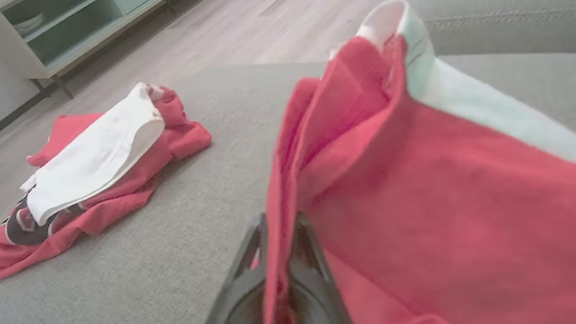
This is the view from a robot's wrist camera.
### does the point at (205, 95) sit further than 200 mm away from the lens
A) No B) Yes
B)

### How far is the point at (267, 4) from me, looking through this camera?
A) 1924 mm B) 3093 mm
A)

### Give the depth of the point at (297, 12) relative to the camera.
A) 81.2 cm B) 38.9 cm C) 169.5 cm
C)

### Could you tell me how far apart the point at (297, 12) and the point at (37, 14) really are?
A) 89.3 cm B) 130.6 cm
B)

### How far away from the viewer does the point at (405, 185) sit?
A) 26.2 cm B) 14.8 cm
B)

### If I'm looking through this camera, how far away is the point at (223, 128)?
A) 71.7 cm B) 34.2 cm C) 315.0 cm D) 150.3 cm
B)

